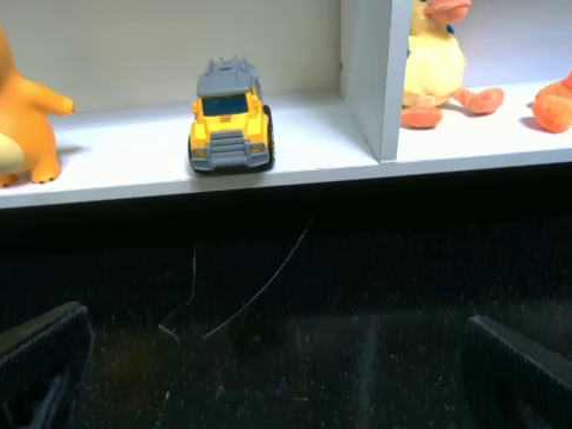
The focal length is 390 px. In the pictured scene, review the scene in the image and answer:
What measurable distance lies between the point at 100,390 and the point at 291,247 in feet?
0.65

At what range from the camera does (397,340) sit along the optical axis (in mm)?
275

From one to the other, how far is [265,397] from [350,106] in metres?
0.27

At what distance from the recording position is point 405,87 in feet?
1.14

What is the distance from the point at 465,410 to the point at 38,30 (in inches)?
20.35

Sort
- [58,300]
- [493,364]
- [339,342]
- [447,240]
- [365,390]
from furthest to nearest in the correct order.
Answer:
[447,240], [58,300], [339,342], [365,390], [493,364]

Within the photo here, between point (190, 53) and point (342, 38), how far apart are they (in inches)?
6.53

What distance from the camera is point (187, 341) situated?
280 mm

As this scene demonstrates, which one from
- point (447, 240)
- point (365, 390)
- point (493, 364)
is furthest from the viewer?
point (447, 240)

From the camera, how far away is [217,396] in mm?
244

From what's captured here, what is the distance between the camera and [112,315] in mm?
306

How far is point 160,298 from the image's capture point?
0.32 meters

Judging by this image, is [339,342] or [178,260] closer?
[339,342]

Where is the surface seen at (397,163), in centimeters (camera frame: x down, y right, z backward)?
(-3.7, 8.2, -29.3)

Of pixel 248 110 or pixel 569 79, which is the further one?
pixel 569 79

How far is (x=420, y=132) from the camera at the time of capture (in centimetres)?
32.7

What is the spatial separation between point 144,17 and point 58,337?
0.41 m

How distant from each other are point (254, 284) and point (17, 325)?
20.0 centimetres

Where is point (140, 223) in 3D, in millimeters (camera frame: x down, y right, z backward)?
(10, -164, -420)

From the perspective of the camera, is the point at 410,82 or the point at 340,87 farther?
the point at 340,87

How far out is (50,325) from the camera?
80mm

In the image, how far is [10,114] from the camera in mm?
276

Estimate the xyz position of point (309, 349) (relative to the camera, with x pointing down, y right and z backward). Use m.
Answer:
(0.094, 0.016, -0.271)
